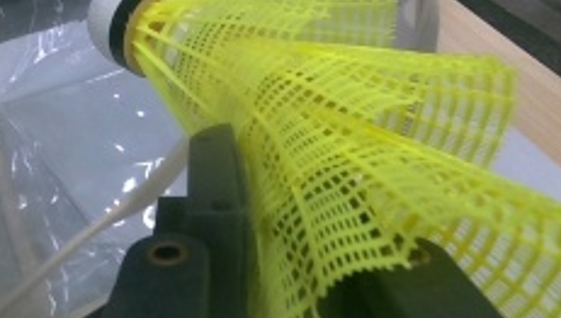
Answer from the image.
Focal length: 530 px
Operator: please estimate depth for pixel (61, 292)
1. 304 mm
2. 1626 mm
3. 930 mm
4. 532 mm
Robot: 1. 304 mm
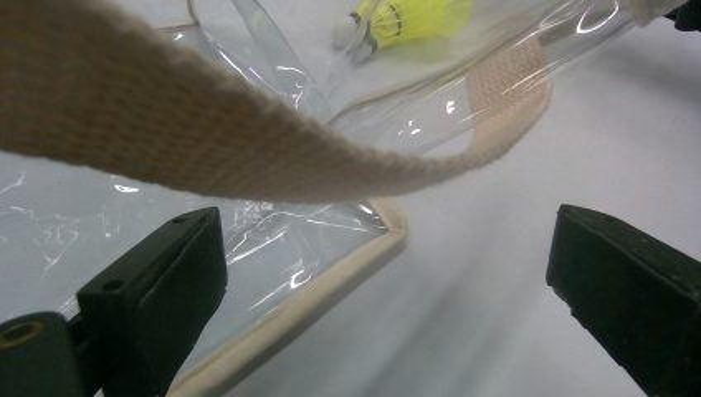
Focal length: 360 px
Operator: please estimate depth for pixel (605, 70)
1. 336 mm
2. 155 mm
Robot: 1. 336 mm
